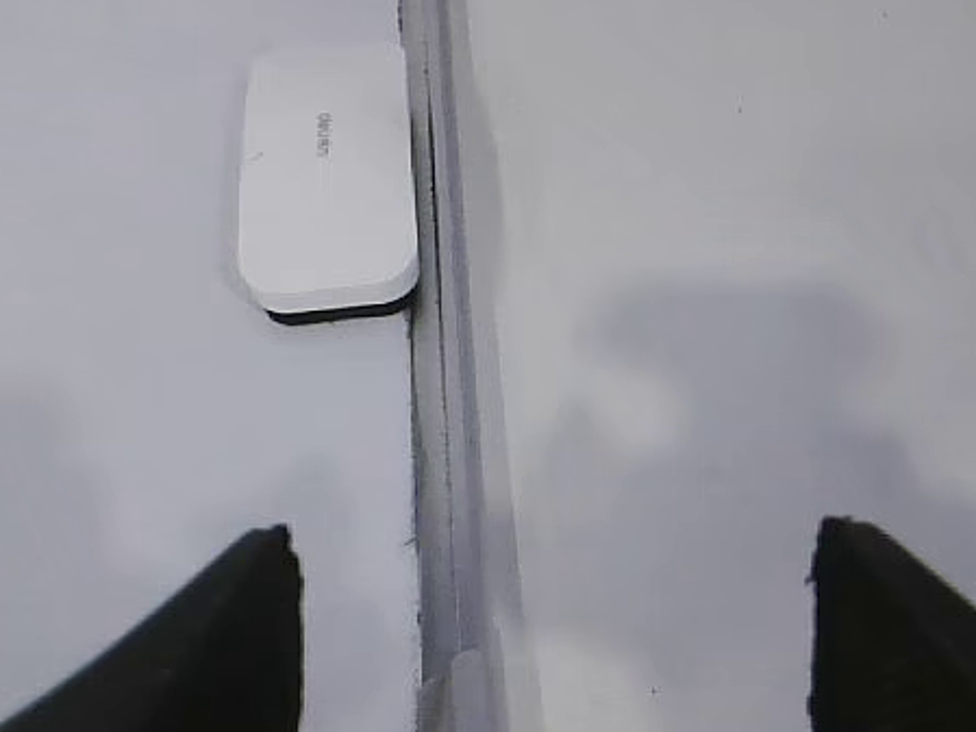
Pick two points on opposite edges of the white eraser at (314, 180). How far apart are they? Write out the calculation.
Physical size ≈ 6.1 cm
Edges: (239, 185), (412, 174)
Apparent size = sqrt((412 - 239)^2 + (185 - 174)^2) = 173 px
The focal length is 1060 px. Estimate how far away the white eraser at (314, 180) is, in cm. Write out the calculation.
Depth = focal length * physical size / apparent size = 1060 * 6.1 / 173 = 37.4 cm
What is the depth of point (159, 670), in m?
0.087
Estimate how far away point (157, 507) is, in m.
0.342
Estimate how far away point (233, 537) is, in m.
0.335
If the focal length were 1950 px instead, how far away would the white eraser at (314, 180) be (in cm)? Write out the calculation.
Depth = focal length * physical size / apparent size = 1950 * 6.1 / 173 = 68.8 cm
